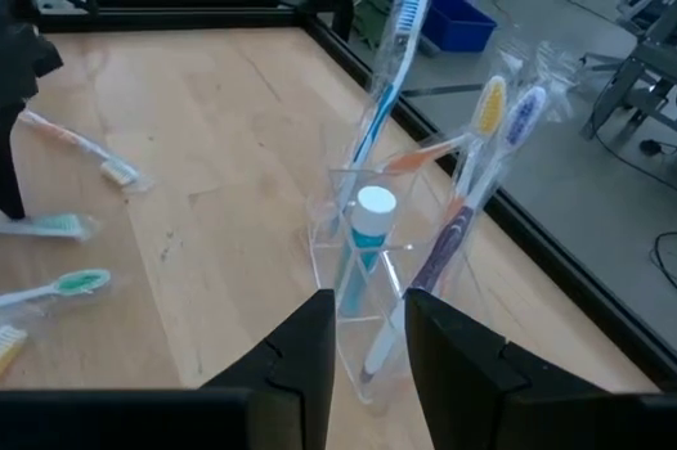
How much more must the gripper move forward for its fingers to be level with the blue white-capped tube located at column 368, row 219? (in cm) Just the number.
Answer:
12.5
